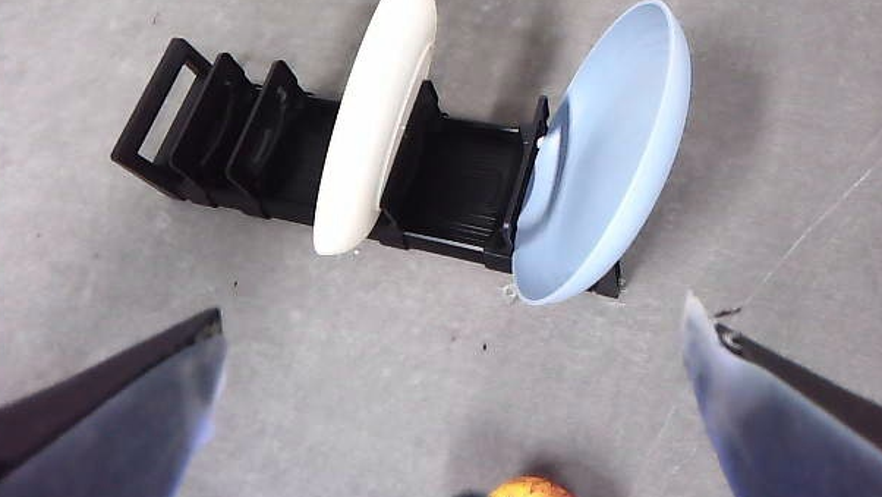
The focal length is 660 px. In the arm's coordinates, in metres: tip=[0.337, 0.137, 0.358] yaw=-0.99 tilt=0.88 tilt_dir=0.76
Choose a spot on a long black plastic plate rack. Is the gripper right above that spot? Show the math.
Long black plastic plate rack: pixel (457, 182)
Going straight down, the gripper lands at: (565, 483)
Gap right in the image: about -0.070 m
Gap up in the image: about 0.219 m
Image right, in the arm's axes = (cos(yaw), sin(yaw)) = (cos(-0.99), sin(-0.99)) = (0.549, -0.836)
Image up, in the arm's axes = (-sin(yaw), cos(yaw)) = (0.836, 0.549)
Move = gap right * image right + gap up * image up = -0.070 * (0.549, -0.836) + 0.219 * (0.836, 0.549) = (0.145, 0.179) m
New position = tip + move = (0.337, 0.137) + (0.145, 0.179) = (0.482, 0.316) m
Length of the move = sqrt(0.145^2 + 0.179^2) = 0.230 m
Lined up (within 0.02 m)? 0.230 >= 0.02, so no
